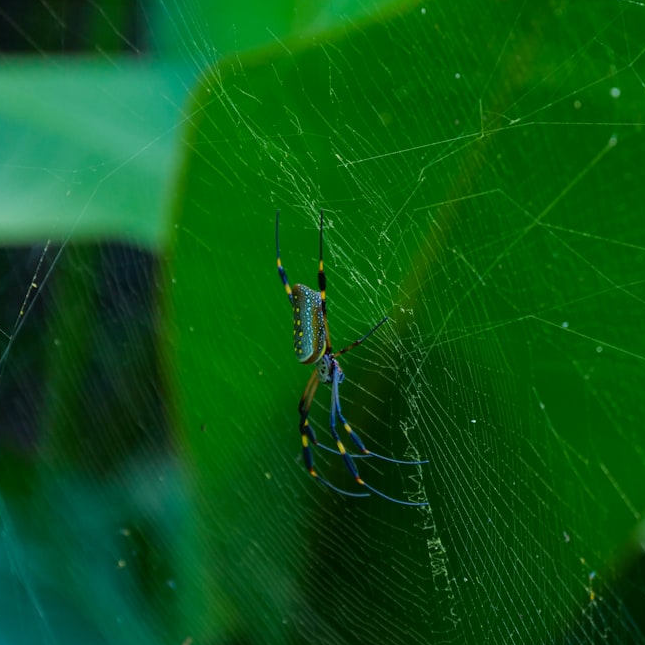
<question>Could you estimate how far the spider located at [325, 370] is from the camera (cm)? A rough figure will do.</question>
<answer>33 centimeters</answer>
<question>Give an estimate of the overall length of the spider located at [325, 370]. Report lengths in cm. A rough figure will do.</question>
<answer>8 centimeters</answer>
